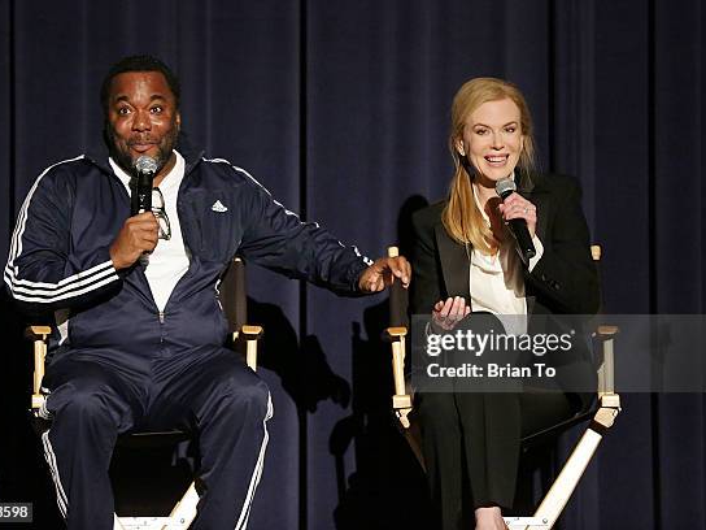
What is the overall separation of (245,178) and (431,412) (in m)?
1.14

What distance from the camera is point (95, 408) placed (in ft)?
17.5

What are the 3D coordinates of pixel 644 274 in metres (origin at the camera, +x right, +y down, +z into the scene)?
(0.85, 0.03, 7.47)

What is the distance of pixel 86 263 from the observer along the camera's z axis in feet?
19.3

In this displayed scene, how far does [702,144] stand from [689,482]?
984 mm

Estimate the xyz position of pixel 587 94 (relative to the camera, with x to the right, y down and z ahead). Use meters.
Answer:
(0.68, -0.49, 7.41)

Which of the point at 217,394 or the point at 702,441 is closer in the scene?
the point at 217,394

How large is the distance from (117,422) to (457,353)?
840 millimetres

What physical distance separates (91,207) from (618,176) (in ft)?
6.58

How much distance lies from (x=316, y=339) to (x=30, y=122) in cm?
104

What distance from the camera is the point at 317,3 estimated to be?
753cm

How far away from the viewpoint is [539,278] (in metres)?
5.85

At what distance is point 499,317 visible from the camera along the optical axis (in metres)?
6.12

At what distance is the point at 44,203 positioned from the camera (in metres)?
5.98

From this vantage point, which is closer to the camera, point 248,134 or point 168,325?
point 168,325

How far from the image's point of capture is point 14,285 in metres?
5.69

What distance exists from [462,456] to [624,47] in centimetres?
230

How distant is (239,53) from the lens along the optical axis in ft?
24.6

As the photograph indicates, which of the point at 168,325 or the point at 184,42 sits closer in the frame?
the point at 168,325

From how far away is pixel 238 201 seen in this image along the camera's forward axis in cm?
635

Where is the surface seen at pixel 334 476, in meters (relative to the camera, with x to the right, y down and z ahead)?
(-0.05, 0.61, 7.43)
